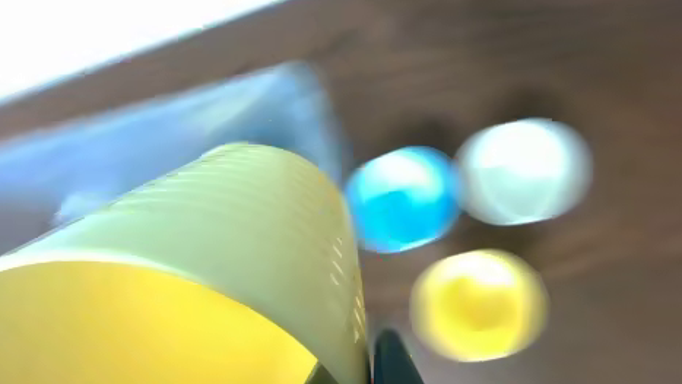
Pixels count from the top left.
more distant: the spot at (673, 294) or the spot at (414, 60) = The spot at (414, 60).
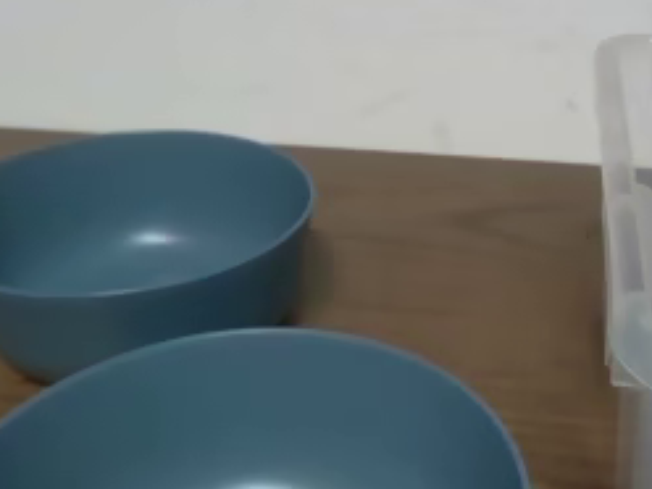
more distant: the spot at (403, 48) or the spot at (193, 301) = The spot at (403, 48).
